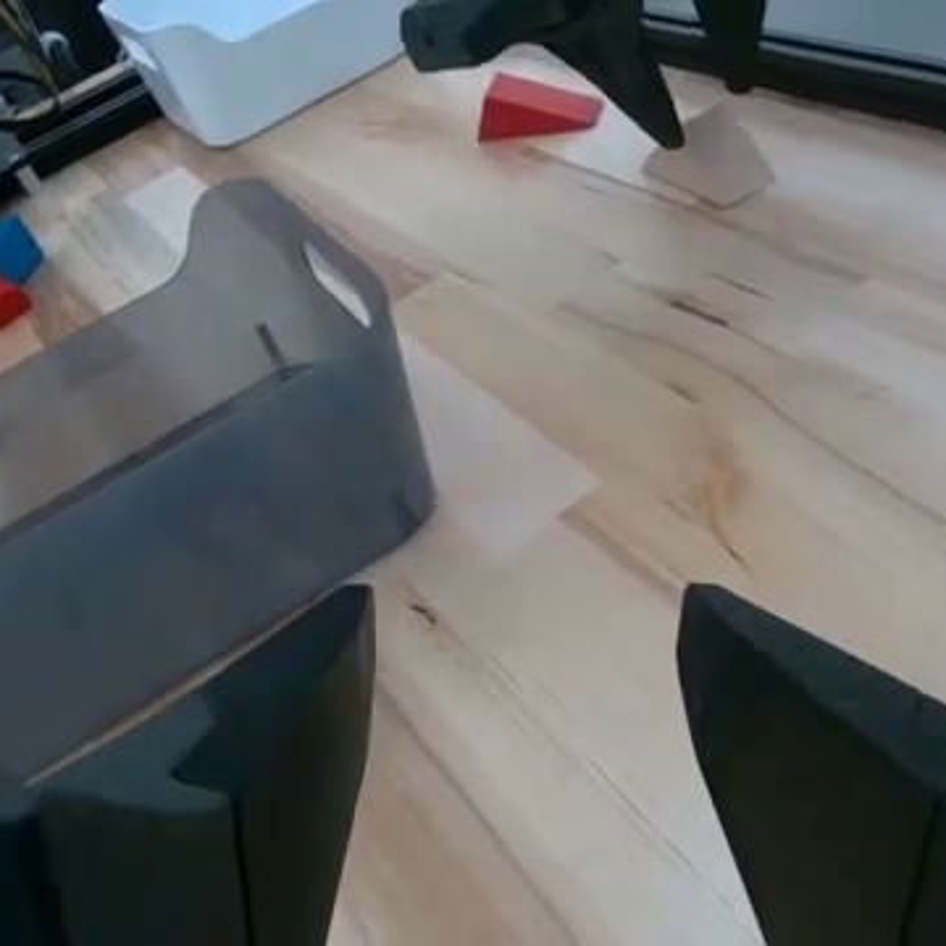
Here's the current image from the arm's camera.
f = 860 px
Q1. If a laser pointer held at the wood block at (716, 169) put its dot on the red block at (529, 106), in which direction across the image was it shining, right or left?
A1. left

Q2. Which of the wood block at (716, 169) or the red block at (529, 106) does not have the other one to its right, from the camera's view?
A2. the wood block

